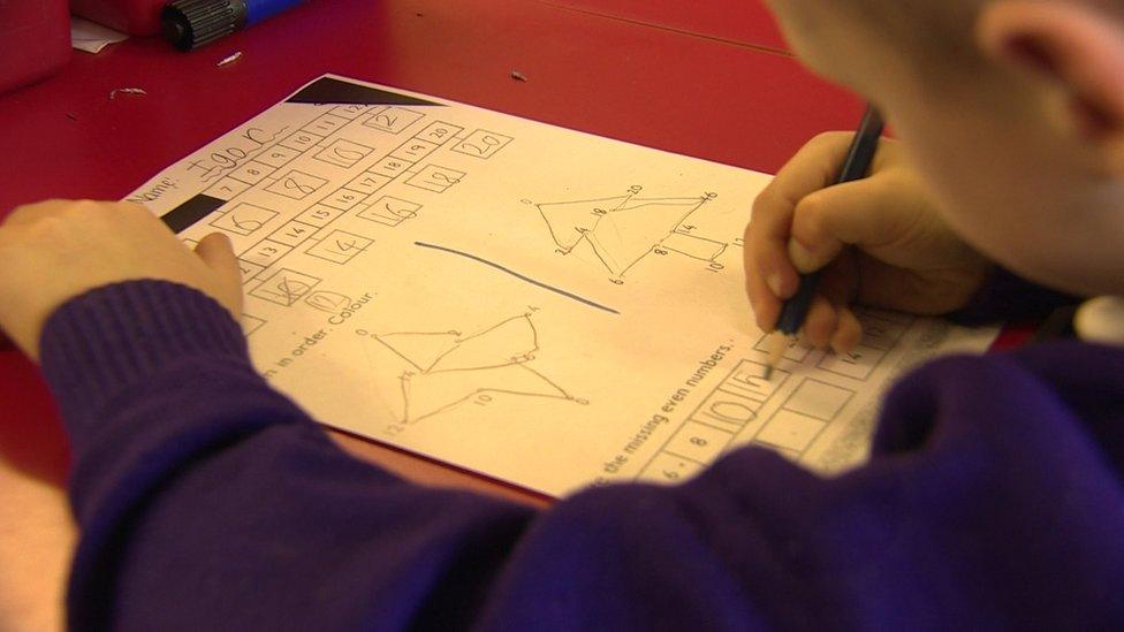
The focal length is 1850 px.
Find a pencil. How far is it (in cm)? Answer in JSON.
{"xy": [812, 280], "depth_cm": 59.7}
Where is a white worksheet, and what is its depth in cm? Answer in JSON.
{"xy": [521, 290], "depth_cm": 60.8}
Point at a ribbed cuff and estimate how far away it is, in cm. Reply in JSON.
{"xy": [129, 341], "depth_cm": 53.0}
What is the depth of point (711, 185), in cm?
67.1
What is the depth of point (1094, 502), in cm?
42.3
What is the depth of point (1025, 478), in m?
0.423
